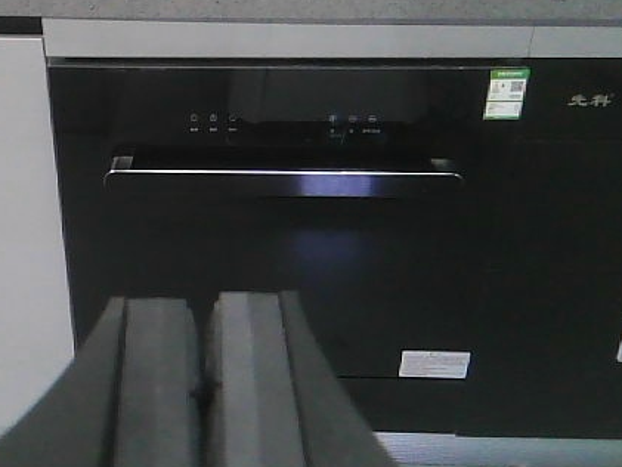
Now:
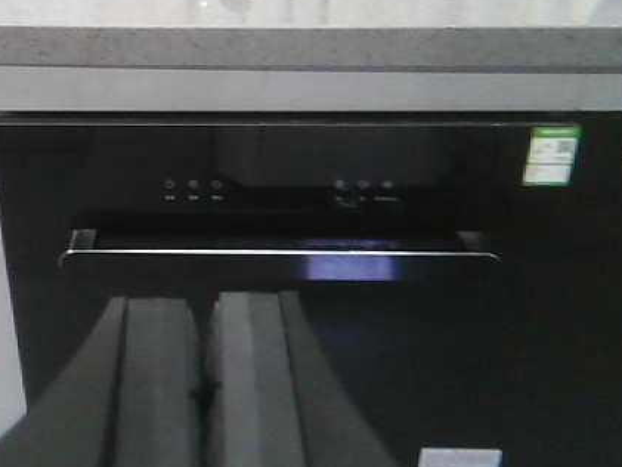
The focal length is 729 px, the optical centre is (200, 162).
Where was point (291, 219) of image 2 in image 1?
[293, 148]
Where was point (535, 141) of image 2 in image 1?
[493, 81]
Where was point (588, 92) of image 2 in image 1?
[536, 41]
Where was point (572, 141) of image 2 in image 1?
[523, 81]
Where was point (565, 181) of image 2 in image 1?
[517, 115]
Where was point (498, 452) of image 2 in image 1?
[467, 355]
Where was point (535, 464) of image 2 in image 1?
[502, 369]
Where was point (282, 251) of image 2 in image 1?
[284, 172]
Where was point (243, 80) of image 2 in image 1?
[254, 31]
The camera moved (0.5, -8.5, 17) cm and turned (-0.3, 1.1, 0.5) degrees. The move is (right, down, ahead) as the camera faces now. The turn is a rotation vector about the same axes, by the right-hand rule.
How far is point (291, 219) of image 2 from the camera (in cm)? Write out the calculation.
Same point in image 1: (293, 148)
Lens distortion: small
With the camera's turn undone = (293, 148) rotated by (0.3, -1.1, -0.5) degrees = (279, 143)
Shift in y = 143 - 219 = -76 px
Pixels from centre = 143 - 162 = -19 px
Depth = (focal length · move down - pixels from centre · move ahead) / shift = (729 · (-8.5) - (-19) · 17) / (-76) = (-6196.5 - (-323)) / (-76) = -5873.5 / (-76) = 77.3 cm
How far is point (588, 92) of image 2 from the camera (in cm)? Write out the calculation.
Same point in image 1: (536, 41)
Lens distortion: small
With the camera's turn undone = (536, 41) rotated by (0.3, -1.1, -0.5) degrees = (518, 35)
Shift in x = 518 - 588 = -70 px
Pixels from centre = 518 - 200 = 318 px
Depth = (focal length · move right - pixels from centre · move ahead) / shift = (729 · 0.5 - 318 · 17) / (-70) = (364.5 - 5406) / (-70) = -5041.5 / (-70) = 72.0 cm
